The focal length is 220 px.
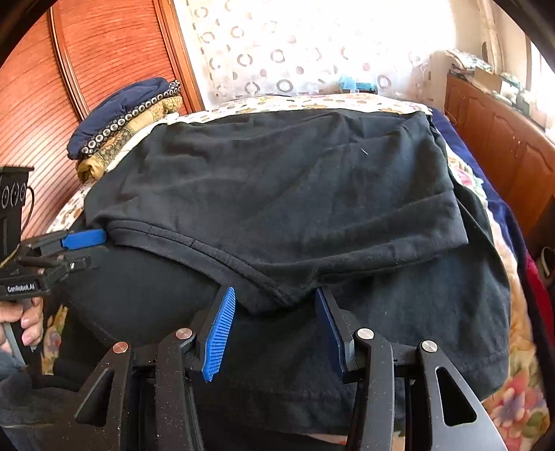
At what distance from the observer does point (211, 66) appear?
1767 millimetres

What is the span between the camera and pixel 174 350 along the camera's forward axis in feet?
0.208

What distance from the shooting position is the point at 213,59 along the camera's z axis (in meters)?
1.703

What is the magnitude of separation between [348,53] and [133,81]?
165.6cm

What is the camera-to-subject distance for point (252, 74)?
1.784m

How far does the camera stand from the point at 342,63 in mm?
1534

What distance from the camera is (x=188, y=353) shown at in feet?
0.219

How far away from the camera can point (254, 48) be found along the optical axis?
1.583 metres

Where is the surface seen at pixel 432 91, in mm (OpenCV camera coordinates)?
(1370, -1202, 1370)

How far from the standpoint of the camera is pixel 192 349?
2.73 inches

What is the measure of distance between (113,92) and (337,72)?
1732 mm

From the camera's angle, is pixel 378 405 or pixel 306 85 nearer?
pixel 378 405

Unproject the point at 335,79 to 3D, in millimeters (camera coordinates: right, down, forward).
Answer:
(521, -1305, 1663)

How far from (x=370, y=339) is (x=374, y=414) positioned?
0.108ft

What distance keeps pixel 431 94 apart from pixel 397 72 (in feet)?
1.208

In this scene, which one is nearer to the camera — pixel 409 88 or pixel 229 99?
pixel 409 88

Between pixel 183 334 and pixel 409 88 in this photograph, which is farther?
pixel 409 88

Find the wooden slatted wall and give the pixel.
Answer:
(60,97)
